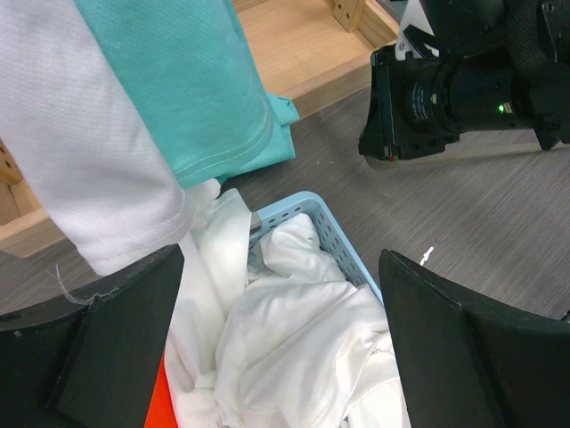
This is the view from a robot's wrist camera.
Is the white garment near (80, 143) to the gripper's left or to its right?
=> For the white garment near (80, 143), it's left.
Is the orange cloth near (161, 414) to the gripper's left or to its right?
=> For the orange cloth near (161, 414), it's left.
Is the blue basket near (307, 202) to the gripper's left or to its right?
=> For the blue basket near (307, 202), it's right.
Along the approach vector, what's the offset from the TCP to the white garment near (80, 143)?
=> The white garment near (80, 143) is 1.3 cm ahead.
Would moving the gripper 20 cm in its pointing direction leave it still before the blue basket near (307, 202)?
=> No.
